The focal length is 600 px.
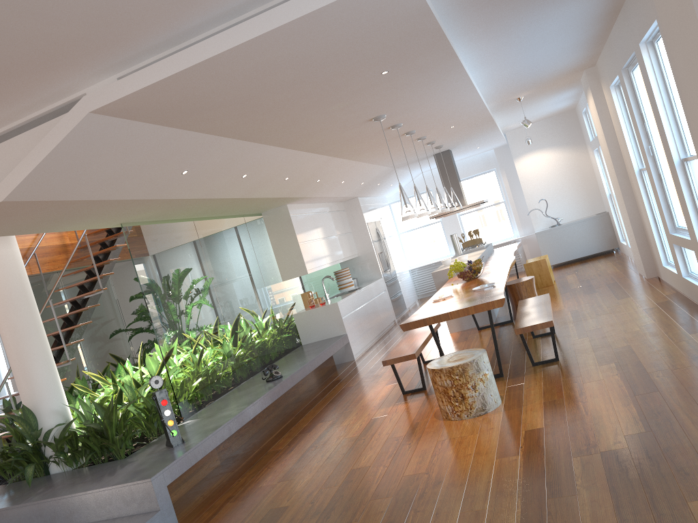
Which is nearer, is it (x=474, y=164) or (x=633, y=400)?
(x=633, y=400)

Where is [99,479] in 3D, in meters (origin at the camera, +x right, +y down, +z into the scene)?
(-1.80, 1.57, 4.36)

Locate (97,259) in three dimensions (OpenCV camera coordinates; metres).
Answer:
(-3.25, -0.02, 7.81)

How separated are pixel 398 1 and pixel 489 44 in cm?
225

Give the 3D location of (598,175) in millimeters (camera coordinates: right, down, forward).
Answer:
(4384, -1513, 10608)

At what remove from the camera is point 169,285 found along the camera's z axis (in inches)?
232

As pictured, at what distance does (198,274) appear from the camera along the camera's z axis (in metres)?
6.41

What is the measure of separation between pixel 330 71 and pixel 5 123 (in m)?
1.93

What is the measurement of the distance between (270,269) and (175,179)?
11.2ft

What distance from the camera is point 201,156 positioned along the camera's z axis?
4.65 metres

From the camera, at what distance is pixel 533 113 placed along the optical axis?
10.0m

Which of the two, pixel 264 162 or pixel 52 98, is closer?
pixel 52 98

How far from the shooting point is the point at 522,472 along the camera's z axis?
3.25m

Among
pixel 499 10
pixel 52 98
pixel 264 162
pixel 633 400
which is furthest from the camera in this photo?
pixel 264 162

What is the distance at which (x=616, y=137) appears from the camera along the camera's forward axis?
24.4 ft

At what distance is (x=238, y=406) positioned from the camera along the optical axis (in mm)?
5415

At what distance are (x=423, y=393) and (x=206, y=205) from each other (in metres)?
2.78

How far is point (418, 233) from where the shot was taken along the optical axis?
12.9m

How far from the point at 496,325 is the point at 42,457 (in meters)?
5.06

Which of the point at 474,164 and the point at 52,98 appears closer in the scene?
the point at 52,98

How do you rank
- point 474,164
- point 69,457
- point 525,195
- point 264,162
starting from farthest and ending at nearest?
point 474,164
point 525,195
point 264,162
point 69,457

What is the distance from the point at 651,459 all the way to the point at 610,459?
0.20 metres

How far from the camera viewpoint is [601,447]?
326 cm
